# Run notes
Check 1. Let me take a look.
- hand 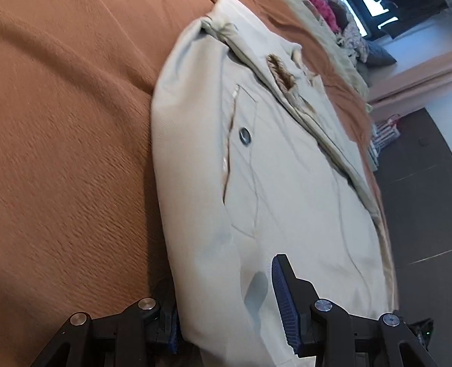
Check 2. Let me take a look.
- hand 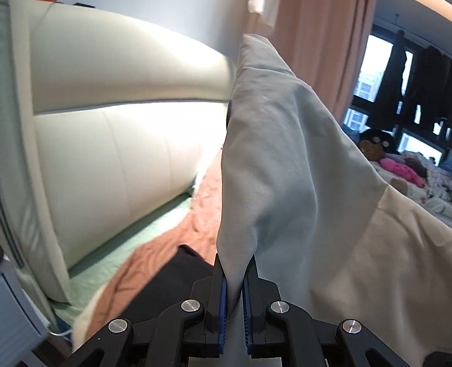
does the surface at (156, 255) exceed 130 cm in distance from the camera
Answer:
no
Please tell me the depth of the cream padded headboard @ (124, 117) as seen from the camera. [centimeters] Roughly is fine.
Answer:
It's roughly 57 cm from the lens.
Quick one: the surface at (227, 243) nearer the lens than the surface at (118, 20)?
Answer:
yes
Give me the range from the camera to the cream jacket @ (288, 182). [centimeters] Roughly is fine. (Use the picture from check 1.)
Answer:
Maybe 23 cm.
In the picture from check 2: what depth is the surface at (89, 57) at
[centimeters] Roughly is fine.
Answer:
39 cm.
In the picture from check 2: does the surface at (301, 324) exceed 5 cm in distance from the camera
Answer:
yes
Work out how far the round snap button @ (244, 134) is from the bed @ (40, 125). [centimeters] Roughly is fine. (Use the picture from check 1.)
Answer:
15 cm or so.
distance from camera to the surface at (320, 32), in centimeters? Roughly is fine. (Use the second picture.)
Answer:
The surface at (320, 32) sits about 126 cm away.
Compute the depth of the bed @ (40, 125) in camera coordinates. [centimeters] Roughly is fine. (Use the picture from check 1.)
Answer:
Depth: 8 cm.
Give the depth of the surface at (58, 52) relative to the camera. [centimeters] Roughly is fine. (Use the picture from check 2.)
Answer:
Maybe 32 cm.
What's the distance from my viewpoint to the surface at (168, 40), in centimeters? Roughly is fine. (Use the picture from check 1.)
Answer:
About 18 cm.
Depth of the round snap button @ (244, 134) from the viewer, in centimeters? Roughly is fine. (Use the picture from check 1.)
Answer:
It's 19 cm away.
